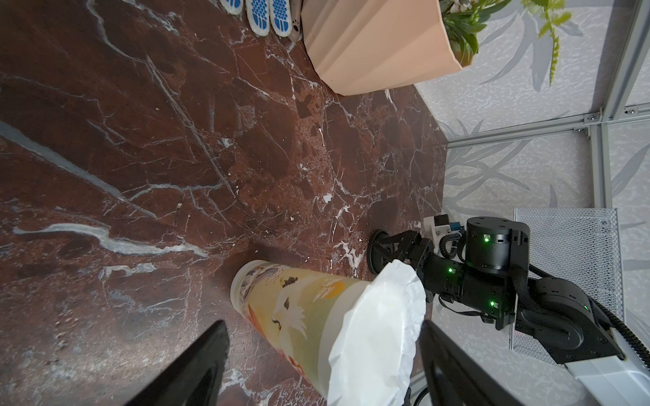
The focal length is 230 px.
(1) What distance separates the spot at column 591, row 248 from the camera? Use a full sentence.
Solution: The distance from the camera to the spot at column 591, row 248 is 21.7 inches.
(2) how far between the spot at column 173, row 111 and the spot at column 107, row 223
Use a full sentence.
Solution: Going straight from the spot at column 173, row 111 to the spot at column 107, row 223 covers 4.2 inches.
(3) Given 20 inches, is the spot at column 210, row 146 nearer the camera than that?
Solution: yep
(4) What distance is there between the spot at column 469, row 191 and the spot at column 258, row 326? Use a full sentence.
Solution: Measured point to point, the spot at column 469, row 191 and the spot at column 258, row 326 are 33.6 inches apart.
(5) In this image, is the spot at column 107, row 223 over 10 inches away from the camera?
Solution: nope
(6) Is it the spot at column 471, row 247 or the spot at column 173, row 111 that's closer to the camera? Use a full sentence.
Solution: Comparing how far the spot at column 471, row 247 and the spot at column 173, row 111 are from the camera, the nearer is the spot at column 173, row 111.
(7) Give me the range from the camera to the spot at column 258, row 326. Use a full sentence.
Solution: The spot at column 258, row 326 sits 8.1 inches from the camera.
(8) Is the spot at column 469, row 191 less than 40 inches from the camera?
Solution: yep
